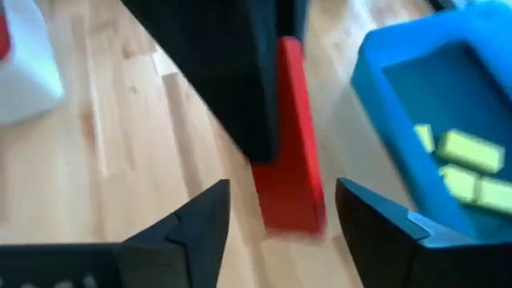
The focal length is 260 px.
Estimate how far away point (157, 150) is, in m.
0.296
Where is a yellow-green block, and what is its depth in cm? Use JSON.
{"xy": [465, 149], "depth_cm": 28.9}
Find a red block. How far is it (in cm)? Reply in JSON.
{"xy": [286, 178], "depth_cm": 9.9}
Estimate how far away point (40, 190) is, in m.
0.275
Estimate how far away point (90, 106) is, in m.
0.313
